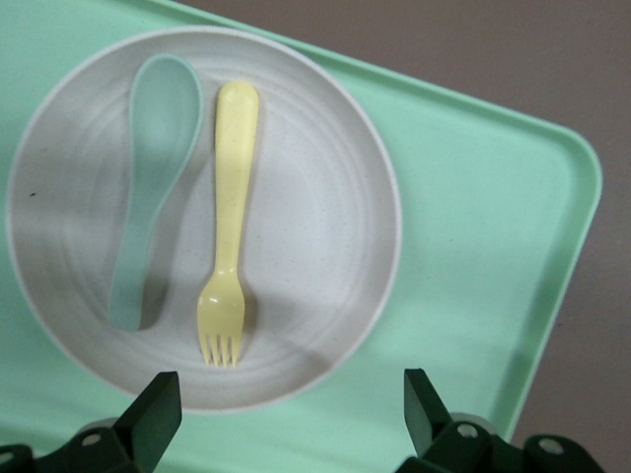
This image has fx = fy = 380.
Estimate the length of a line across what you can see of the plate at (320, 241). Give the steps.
Physical span ≈ 19.9 cm
Edges: (13, 166), (395, 268)
Apparent span = √((395 - 13)² + (268 - 166)²) = 395 px
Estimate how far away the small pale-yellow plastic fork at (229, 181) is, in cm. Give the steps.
Physical span ≈ 15.7 cm
Edges: (217, 364), (236, 81)
Apparent span = √((236 - 217)² + (364 - 81)²) = 284 px
Distance = focal length × physical span / apparent span = 380 × 15.7 / 284 = 21.0 cm
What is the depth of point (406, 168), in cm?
21.8
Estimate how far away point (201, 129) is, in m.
0.205
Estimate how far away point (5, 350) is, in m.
0.220
